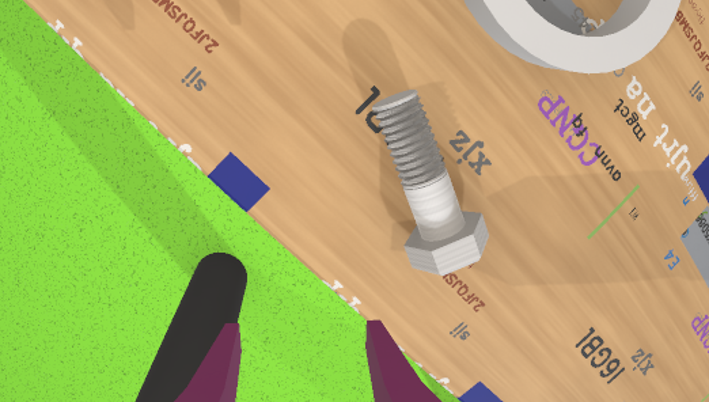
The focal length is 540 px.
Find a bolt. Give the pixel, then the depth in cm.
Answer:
(428,190), 21.1 cm

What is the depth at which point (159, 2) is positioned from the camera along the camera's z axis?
20.4 centimetres

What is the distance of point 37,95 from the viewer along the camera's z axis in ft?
2.545

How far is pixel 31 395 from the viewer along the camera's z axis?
3.086 ft

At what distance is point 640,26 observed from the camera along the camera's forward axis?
200 millimetres

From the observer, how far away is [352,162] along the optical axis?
0.231 metres

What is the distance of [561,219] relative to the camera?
0.248 metres

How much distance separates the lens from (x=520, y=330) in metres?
0.264
